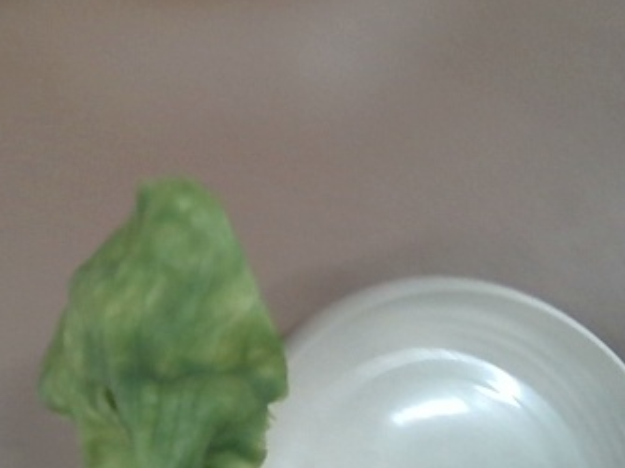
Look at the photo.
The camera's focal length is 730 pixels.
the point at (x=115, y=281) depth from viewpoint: 148 mm
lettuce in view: 1
